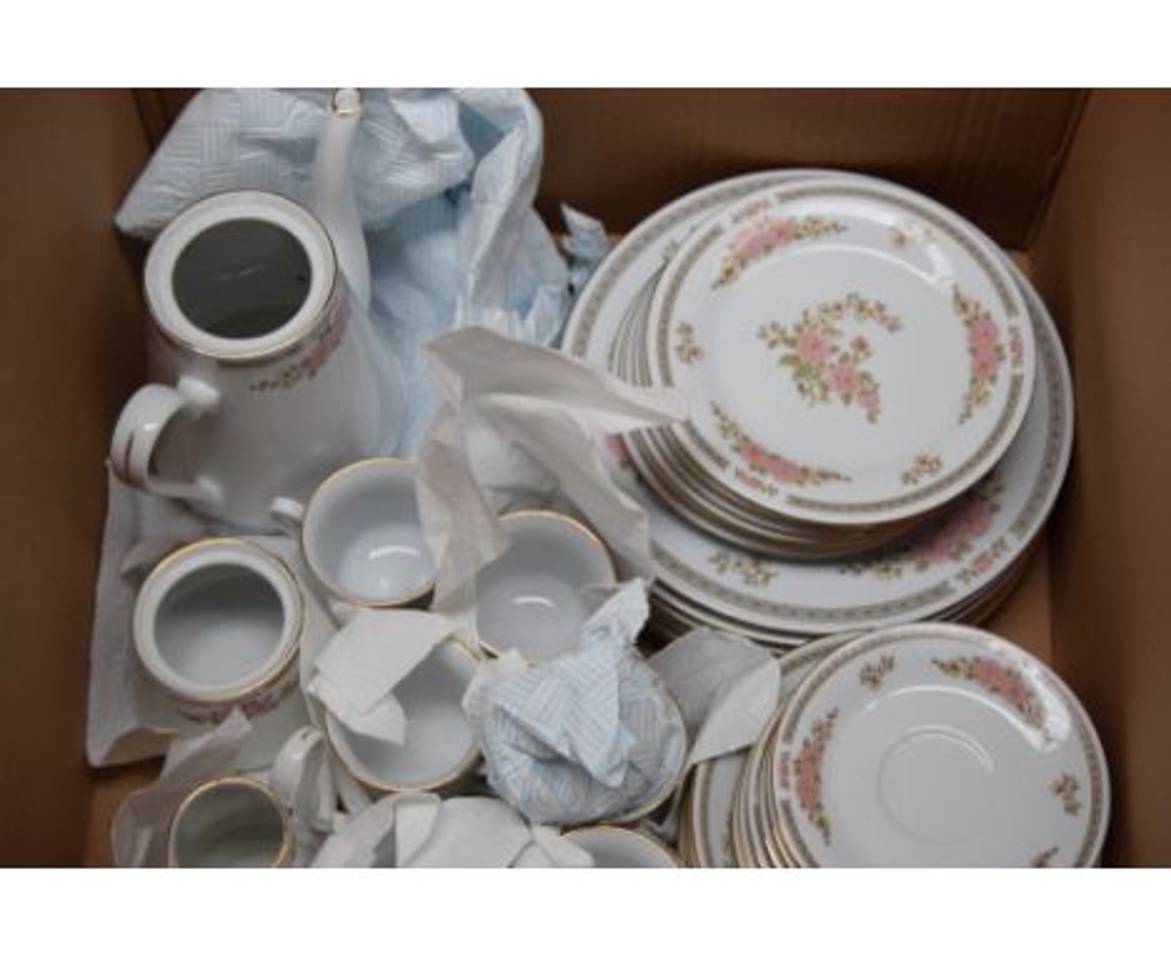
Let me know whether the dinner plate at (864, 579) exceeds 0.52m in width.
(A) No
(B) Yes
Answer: A
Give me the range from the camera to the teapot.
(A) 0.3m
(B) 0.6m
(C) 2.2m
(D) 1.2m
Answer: D
